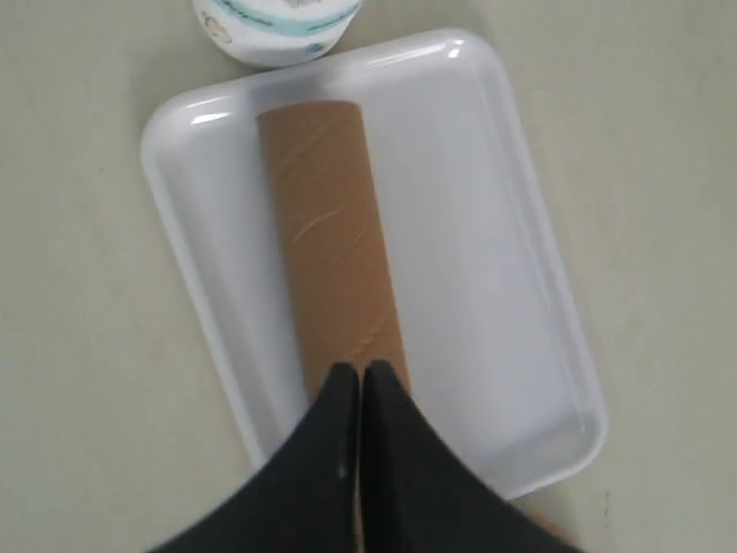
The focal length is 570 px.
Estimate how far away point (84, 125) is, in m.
0.278
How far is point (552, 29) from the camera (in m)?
0.328
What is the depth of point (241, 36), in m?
0.254
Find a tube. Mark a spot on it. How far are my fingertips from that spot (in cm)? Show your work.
Where the fingertips would meet: at (364, 403), depth ≈ 12.0 cm
Tube: at (327, 254), depth ≈ 25.5 cm
Ahead = object depth - fingertip depth = 25.5 - 12.0 = 13.5 cm
Right of the fingertips ≈ -1.7 cm
Down from the fingertips ≈ -3.1 cm
Distance = sqrt(ahead^2 + right^2 + down^2) = sqrt(13.5^2 + (-1.7)^2 + (-3.1)^2) = 14.0 cm
